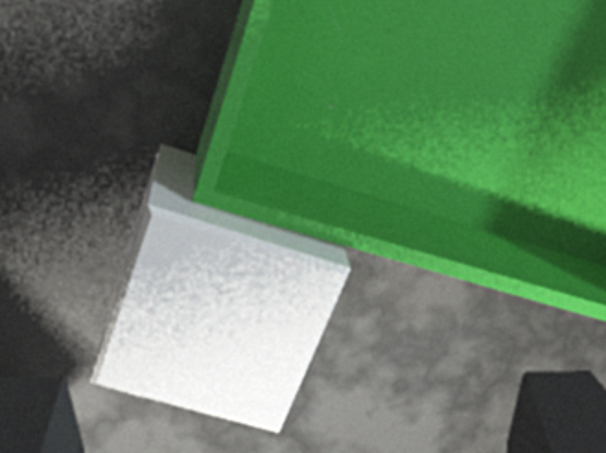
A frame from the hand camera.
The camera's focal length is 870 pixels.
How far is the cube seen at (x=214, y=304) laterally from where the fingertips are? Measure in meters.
Left 0.015 meters
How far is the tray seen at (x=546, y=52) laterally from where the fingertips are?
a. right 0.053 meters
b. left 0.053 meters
a
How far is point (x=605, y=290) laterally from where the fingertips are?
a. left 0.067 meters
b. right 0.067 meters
b
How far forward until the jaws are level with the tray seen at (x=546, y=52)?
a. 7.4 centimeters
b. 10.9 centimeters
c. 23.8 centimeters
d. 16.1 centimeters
b
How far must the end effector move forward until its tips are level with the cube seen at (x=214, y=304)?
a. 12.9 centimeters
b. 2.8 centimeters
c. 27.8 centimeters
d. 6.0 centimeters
d
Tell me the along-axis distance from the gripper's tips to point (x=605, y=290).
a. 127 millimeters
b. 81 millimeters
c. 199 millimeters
b
